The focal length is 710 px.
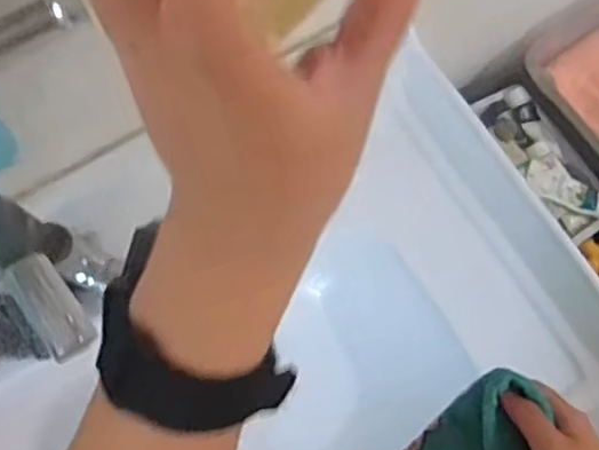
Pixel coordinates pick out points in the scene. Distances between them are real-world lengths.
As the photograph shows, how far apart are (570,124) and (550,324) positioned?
41.9 cm

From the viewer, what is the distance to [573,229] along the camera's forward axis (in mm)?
935

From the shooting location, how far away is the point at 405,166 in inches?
27.53

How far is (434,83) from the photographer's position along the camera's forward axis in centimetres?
70.4

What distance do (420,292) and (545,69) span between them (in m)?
0.452

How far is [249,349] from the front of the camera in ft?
0.863

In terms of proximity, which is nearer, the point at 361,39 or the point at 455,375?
the point at 361,39

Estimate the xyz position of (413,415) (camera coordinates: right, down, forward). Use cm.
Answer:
(11.7, 19.4, 70.1)

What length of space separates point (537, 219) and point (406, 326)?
167 mm

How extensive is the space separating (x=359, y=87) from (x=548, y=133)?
0.844 metres

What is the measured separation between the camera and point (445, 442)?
47.4 centimetres

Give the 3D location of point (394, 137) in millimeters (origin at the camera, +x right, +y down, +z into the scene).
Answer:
(97, -85, 703)

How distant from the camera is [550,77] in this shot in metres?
0.965

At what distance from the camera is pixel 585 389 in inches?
24.69

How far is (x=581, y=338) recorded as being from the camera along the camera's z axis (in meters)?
0.635

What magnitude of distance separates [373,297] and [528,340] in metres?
0.159

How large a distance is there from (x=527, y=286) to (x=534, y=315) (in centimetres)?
2.8

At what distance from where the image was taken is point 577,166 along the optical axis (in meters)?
0.971

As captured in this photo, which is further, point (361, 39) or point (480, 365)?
point (480, 365)

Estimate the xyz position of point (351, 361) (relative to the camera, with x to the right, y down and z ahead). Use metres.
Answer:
(0.056, 0.142, 0.723)
